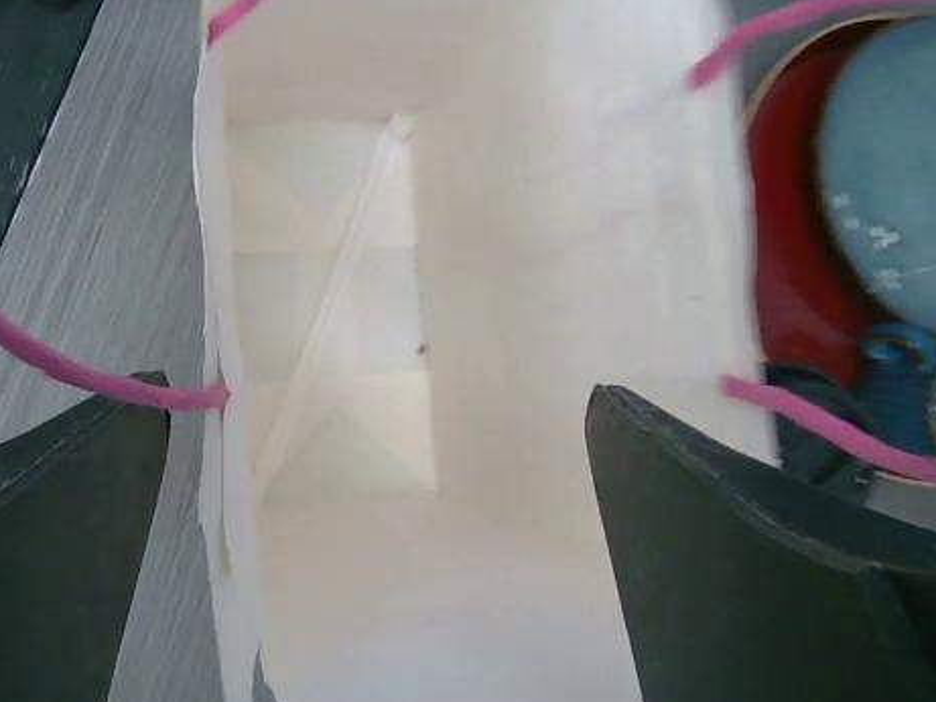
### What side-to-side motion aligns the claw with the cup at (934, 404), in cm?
right: 30.5 cm

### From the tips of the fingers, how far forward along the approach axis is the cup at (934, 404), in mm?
158 mm

